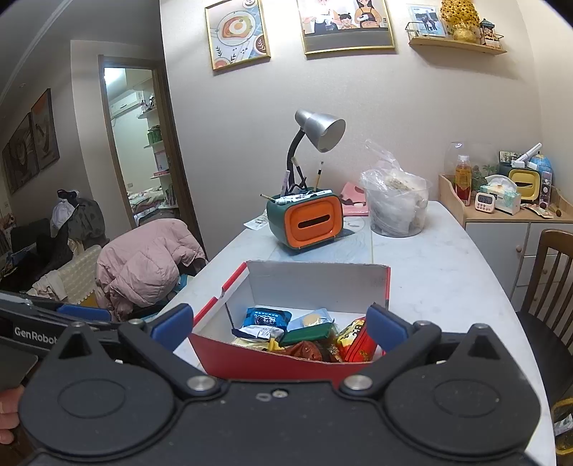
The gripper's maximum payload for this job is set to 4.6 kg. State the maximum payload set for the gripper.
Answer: 4.6 kg
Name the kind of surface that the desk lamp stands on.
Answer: A white tabletop
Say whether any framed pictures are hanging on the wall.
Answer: Yes, there are framed pictures.
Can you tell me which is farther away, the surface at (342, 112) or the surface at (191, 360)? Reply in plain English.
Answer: The surface at (342, 112) sits farther back.
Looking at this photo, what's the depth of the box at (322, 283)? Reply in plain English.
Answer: About 48.7 cm from the camera.
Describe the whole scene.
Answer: A room has a white table holding an open red and white box with colorful packages inside, along with a desk lamp, an orange and dark green device and a clear plastic bag. Framed pictures hang on the pale walls, a pink jacket lies to the left, and a dark wooden chair stands to the right. Black gripper parts fill the bottom of the view.
